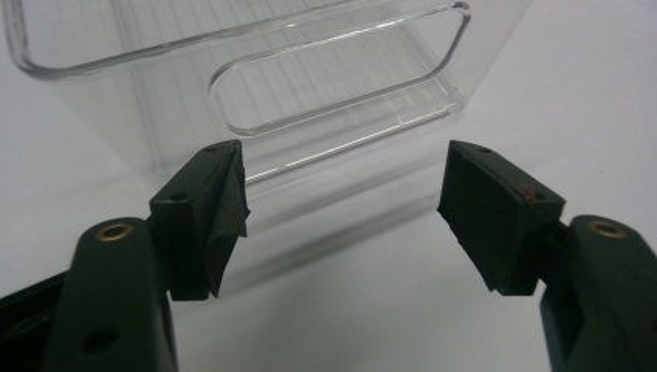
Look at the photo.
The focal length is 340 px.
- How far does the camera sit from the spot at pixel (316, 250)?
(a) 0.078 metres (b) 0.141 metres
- b
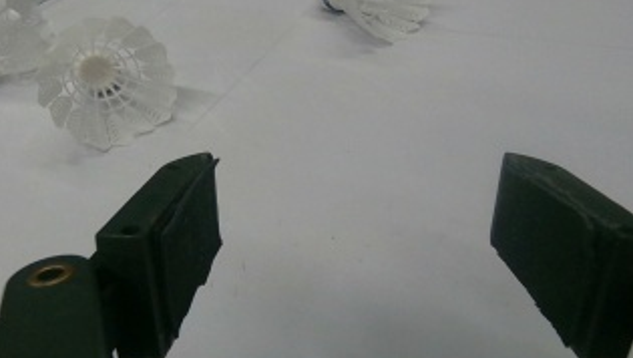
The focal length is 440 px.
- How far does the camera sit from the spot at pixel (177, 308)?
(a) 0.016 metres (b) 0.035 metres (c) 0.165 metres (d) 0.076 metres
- d
